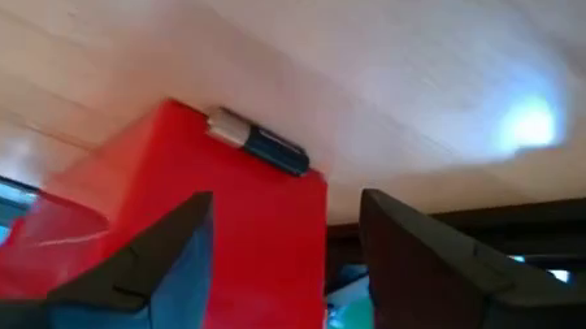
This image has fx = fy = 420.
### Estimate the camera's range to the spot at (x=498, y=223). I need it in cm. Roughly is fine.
18

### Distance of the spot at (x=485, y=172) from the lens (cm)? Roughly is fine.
15

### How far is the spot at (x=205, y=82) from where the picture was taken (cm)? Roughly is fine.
13

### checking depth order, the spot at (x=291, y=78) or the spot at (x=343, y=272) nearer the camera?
spot at (x=291, y=78)

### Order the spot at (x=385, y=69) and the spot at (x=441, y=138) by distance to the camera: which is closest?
spot at (x=385, y=69)

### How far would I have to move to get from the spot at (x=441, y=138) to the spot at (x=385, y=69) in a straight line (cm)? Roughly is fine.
4

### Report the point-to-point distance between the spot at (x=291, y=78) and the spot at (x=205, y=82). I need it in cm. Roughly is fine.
3

